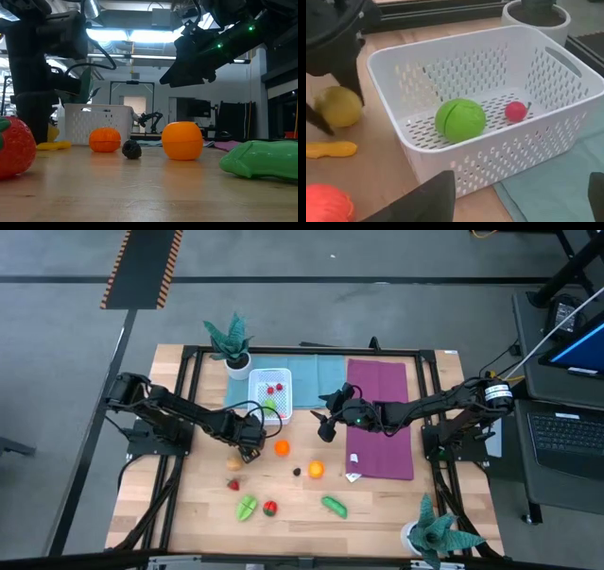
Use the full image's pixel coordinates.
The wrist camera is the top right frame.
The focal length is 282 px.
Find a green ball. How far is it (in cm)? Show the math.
Pixel: (460, 119)
Endpoints: (435, 121), (485, 121)
Span in pixels = 485 − 435 = 50 px
Physical span ≈ 5.2 cm
Distance from the camera = focal length × physical span ÷ span in pixels = 282 × 5.2 ÷ 50 = 29.3 cm
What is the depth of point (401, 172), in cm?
28.0
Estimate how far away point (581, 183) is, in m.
0.285
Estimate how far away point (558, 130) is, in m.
0.260
